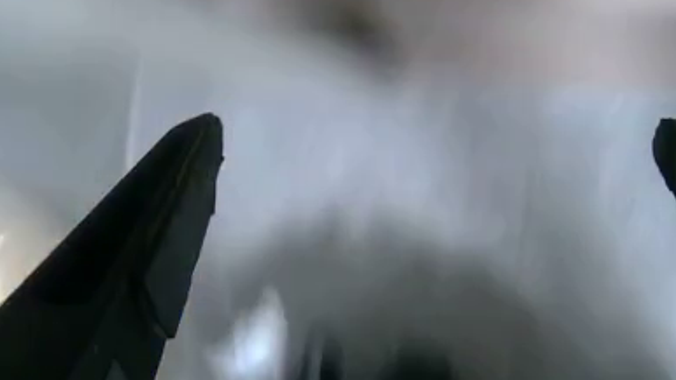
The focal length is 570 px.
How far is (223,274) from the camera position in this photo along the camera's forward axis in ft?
2.66

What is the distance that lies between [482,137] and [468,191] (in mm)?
67

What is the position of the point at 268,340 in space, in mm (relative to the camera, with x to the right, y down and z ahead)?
(-88, 197, 788)

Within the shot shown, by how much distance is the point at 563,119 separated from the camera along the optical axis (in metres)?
0.63

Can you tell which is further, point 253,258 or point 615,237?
point 253,258

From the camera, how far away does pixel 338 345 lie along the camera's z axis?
75.3 centimetres

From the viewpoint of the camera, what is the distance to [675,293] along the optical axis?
0.59m

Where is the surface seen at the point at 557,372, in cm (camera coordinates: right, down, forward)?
(25.1, 20.8, 64.8)

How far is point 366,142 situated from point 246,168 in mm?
173

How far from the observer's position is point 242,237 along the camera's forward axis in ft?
2.61

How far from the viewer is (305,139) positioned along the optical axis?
751 millimetres

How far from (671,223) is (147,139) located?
0.68 meters

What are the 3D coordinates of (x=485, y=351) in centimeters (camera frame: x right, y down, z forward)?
(17.5, 19.0, 68.0)

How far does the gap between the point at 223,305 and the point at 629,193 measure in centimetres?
54.0

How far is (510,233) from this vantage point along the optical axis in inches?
25.97

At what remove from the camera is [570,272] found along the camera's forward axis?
636 millimetres

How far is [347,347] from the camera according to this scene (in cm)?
74.8

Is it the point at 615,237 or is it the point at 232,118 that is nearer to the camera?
the point at 615,237

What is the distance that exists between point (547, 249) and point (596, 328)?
0.331ft

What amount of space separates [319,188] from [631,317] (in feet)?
1.30
